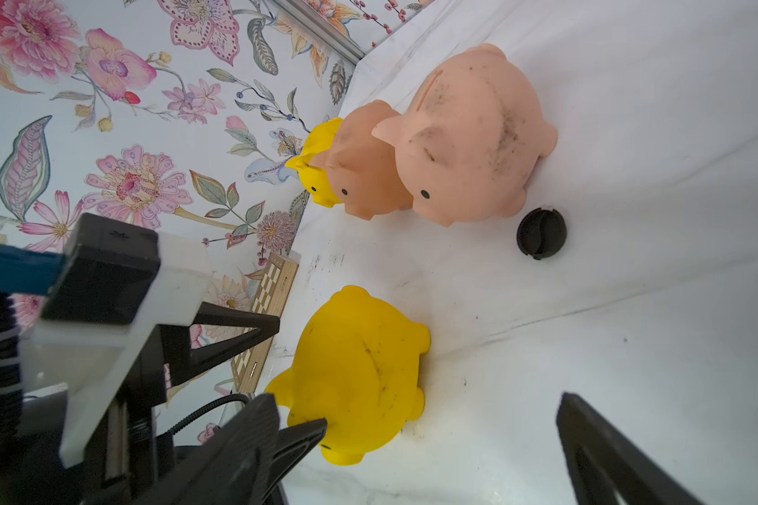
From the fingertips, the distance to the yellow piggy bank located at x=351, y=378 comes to 12 cm.
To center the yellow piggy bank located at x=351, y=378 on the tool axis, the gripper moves 4 cm to the left and 7 cm down.
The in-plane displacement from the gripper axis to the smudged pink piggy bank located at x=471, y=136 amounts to 3 cm to the right and 6 cm up.
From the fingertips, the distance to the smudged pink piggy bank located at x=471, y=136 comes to 15 cm.
